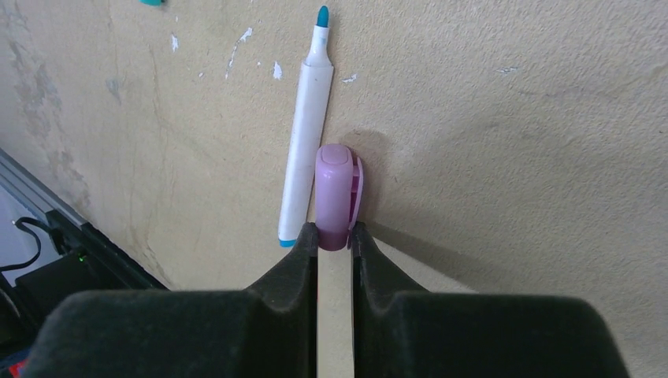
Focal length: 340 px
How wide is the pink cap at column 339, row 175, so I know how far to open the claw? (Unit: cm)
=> 1.8 centimeters
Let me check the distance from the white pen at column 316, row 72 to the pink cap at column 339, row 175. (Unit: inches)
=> 1.5 inches
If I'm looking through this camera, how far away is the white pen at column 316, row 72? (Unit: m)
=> 0.126 meters
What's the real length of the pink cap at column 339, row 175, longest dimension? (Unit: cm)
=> 4.4 centimeters
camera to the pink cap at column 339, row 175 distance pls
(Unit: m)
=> 0.128 meters
